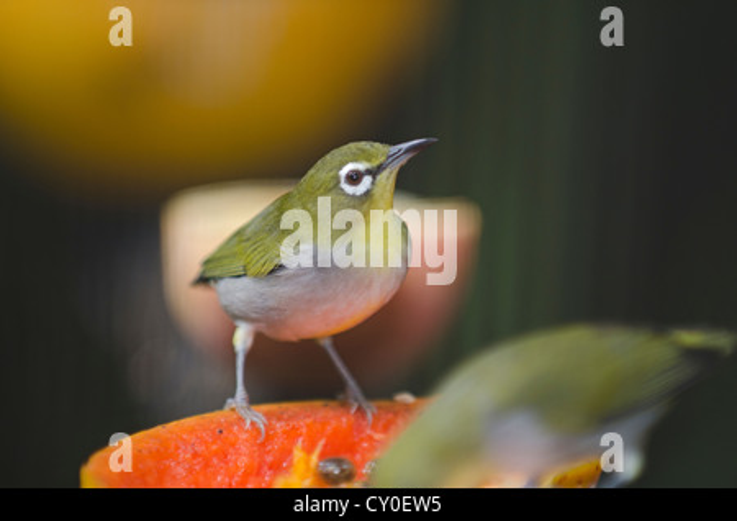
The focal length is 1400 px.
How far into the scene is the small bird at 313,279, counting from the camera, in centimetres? 38.0 cm.
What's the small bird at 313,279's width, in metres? 0.043 m.
